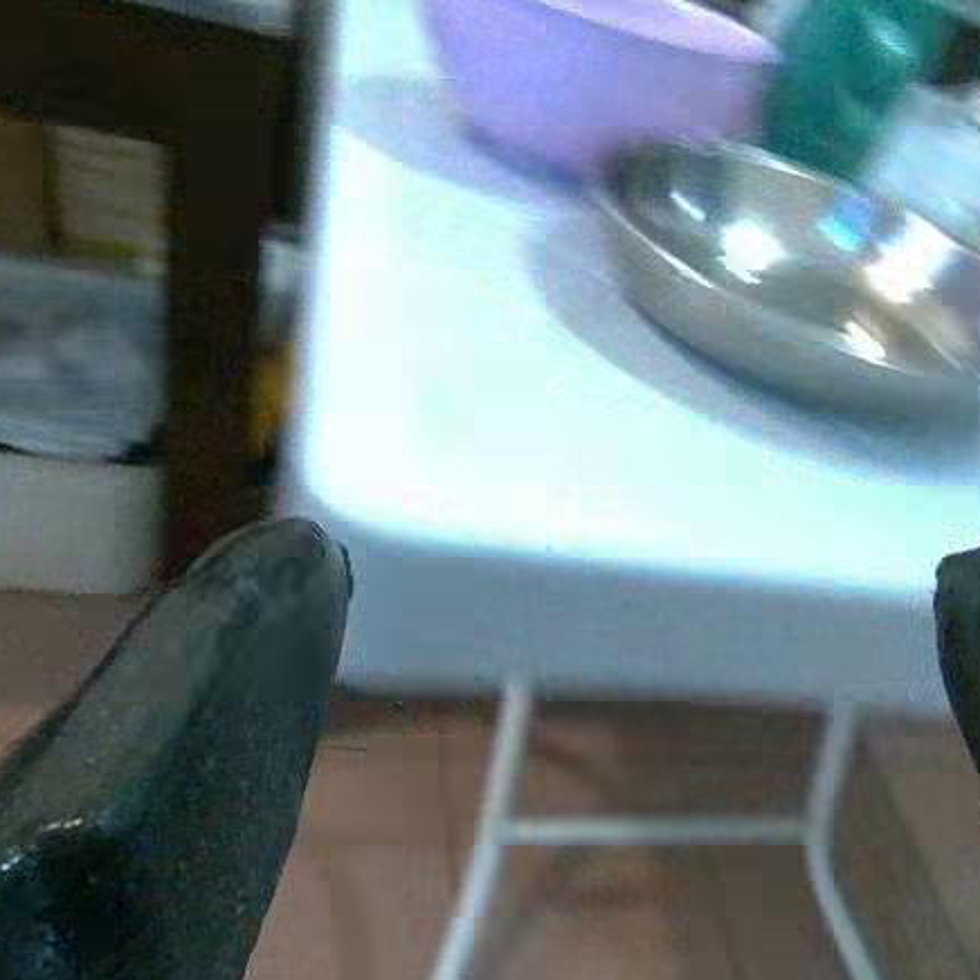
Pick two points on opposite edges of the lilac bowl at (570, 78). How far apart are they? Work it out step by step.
True size ≈ 12.4 cm
Endpoints: (448, 78), (763, 78)
Apparent size = 763 - 448 = 315 px
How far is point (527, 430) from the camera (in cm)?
21.5
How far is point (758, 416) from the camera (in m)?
0.248
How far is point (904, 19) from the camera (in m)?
0.369
